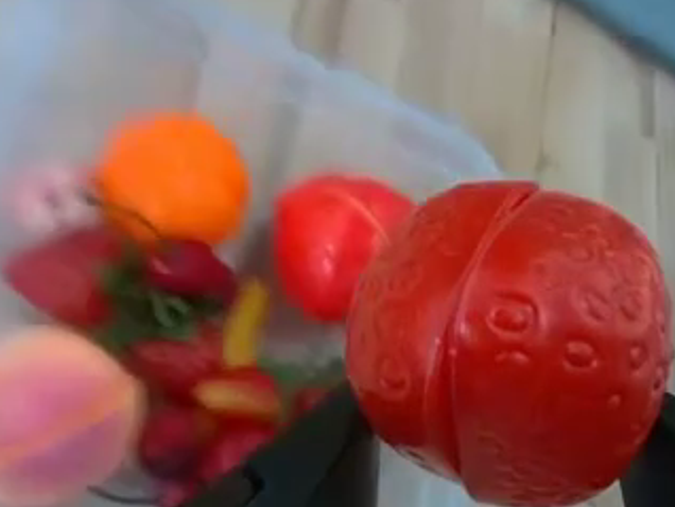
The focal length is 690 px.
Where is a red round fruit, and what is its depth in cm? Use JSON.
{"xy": [508, 344], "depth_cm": 7.7}
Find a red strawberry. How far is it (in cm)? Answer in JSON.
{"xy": [52, 270], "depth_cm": 20.9}
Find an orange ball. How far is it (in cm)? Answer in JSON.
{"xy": [175, 187], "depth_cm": 22.6}
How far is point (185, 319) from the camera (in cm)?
22.1
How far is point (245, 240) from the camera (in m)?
0.271
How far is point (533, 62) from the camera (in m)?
0.392
